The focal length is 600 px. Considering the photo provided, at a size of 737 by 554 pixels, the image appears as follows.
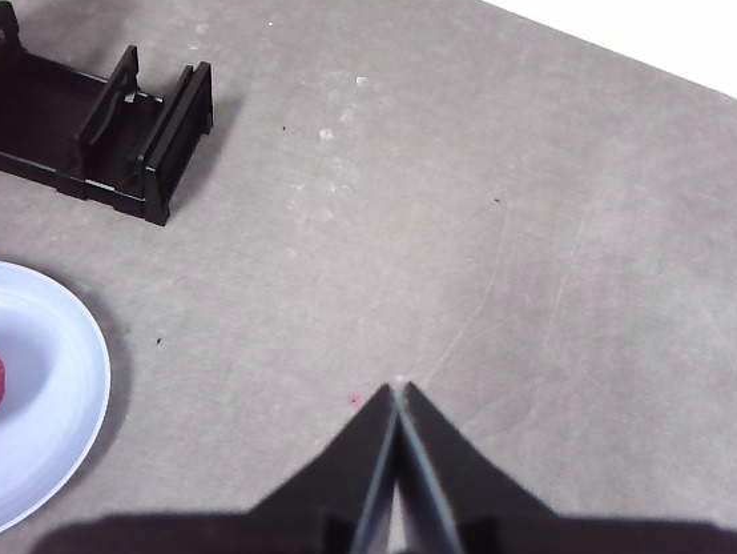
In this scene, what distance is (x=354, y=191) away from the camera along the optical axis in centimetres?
57.6

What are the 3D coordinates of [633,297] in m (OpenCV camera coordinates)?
(0.267, 0.021, 0.593)

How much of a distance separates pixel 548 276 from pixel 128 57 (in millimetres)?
416

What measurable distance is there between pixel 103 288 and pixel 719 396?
561 mm

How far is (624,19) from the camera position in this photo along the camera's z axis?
28.16 inches

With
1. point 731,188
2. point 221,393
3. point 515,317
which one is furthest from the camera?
point 731,188

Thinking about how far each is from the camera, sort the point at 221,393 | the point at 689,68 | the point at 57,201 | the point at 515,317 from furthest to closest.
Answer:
the point at 689,68
the point at 515,317
the point at 57,201
the point at 221,393

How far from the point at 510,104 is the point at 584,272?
21.4 cm

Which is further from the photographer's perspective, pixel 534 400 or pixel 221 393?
pixel 534 400

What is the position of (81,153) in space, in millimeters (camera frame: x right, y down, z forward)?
(-215, -93, 468)

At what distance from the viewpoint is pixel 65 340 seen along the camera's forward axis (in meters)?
0.46

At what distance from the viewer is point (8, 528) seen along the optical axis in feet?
1.28

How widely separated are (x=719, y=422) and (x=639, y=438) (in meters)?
0.09

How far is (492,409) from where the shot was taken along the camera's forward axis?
1.669 feet

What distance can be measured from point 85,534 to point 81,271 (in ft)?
1.56

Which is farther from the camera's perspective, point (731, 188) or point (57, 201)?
point (731, 188)

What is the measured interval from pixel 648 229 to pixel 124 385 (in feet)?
1.75

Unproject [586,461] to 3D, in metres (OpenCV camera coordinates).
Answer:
(0.187, 0.158, 0.506)

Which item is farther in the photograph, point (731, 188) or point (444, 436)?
point (731, 188)

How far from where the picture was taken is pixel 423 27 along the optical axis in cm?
69.6

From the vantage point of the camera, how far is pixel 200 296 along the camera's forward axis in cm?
49.7

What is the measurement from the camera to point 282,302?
51.0 centimetres

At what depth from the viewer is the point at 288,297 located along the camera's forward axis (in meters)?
0.51
